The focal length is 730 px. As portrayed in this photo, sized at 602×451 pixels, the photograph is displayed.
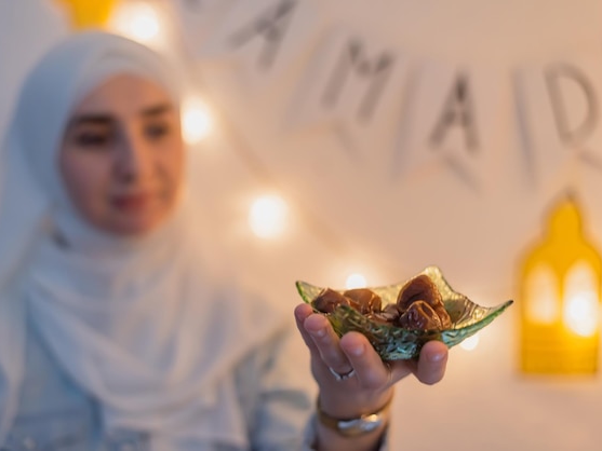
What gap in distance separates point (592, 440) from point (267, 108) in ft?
2.71

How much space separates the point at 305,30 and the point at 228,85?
0.57 feet

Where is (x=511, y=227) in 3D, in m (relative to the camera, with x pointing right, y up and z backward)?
(0.37, 0.00, -1.29)

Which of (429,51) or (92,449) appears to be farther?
(429,51)

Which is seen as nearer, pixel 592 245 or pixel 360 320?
pixel 360 320

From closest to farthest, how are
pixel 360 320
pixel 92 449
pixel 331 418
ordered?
pixel 360 320 → pixel 331 418 → pixel 92 449

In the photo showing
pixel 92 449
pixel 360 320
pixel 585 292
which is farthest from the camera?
pixel 585 292

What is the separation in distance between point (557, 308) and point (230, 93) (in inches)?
27.3

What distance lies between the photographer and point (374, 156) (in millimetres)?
1307

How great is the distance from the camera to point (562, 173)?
1261mm

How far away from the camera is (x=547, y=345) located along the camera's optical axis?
128cm

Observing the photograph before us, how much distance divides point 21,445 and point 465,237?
796mm

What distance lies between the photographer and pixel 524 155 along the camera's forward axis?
1271 millimetres

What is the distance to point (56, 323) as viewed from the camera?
1.06 meters

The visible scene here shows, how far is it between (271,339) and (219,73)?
50 cm

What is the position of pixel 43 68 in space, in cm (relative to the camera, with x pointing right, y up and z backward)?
(-38, 23, -107)

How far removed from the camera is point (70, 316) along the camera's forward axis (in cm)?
106

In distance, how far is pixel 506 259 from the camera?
4.26 ft

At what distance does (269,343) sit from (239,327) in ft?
0.22

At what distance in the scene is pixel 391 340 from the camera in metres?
0.63

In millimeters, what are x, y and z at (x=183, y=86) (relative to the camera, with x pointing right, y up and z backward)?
(-217, 255, -1335)

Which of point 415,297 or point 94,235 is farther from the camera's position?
point 94,235

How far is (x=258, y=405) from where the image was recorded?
3.62 ft
